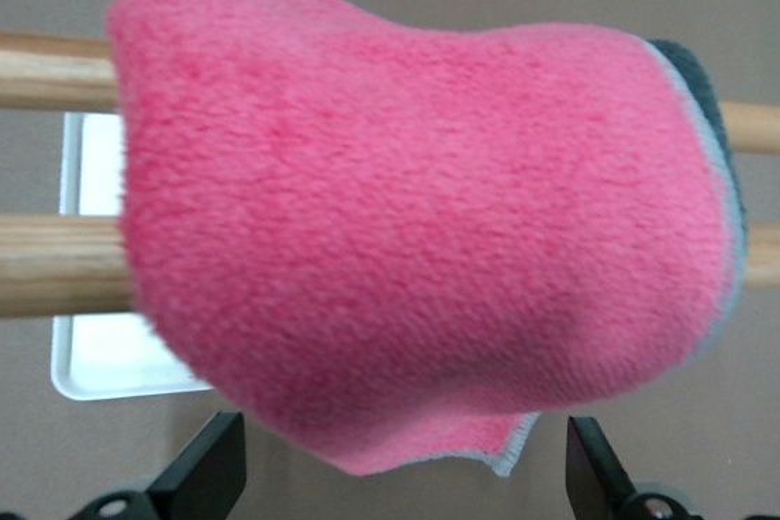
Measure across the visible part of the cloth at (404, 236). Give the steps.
Physical size ≈ 9.4 cm
Edges: (125, 181), (732, 301)
Apparent size = √((732 - 125)² + (301 - 181)²) = 619 px
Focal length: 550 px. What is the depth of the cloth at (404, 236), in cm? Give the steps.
Depth = focal length × physical size / apparent size = 550 × 9.4 / 619 = 8.4 cm
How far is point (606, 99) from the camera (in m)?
0.091
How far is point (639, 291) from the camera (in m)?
0.087
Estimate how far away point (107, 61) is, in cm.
10.3
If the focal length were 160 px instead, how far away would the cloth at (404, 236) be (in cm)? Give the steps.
Depth = focal length × physical size / apparent size = 160 × 9.4 / 619 = 2.4 cm
